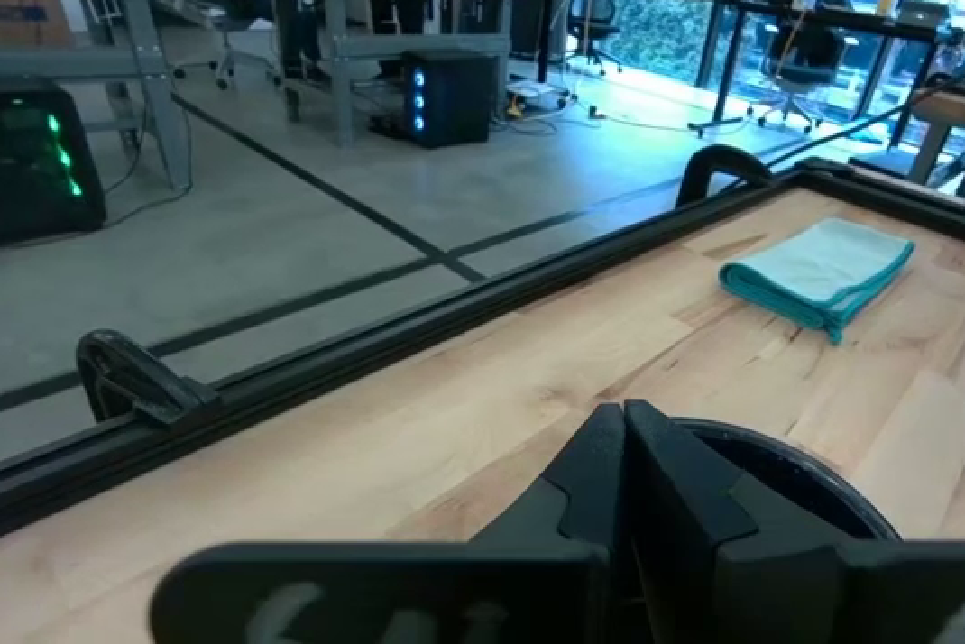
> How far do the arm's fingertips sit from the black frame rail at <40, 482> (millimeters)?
around 246 mm
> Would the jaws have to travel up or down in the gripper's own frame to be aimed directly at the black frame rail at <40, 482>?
down
